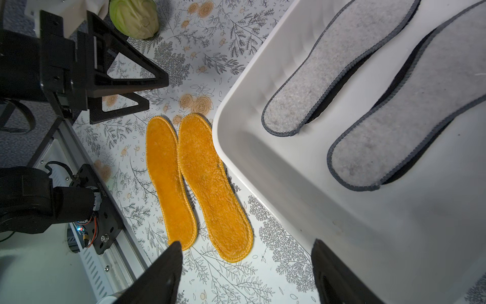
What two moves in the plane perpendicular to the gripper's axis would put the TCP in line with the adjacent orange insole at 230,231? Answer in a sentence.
The alignment correction needed for the adjacent orange insole at 230,231 in the gripper frame is 2.1 cm left and 11.1 cm down.
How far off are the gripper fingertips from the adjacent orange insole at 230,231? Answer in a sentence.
From the end effector fingertips to the adjacent orange insole at 230,231 it is 15.5 cm.
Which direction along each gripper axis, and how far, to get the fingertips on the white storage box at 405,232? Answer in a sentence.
The fingertips will meet the white storage box at 405,232 after a gripper-frame move of 16.7 cm right, 6.0 cm down and 6.3 cm forward.
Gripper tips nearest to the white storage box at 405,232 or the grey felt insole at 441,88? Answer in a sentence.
Relative to the fingertips, the closer of the white storage box and the grey felt insole at 441,88 is the white storage box.
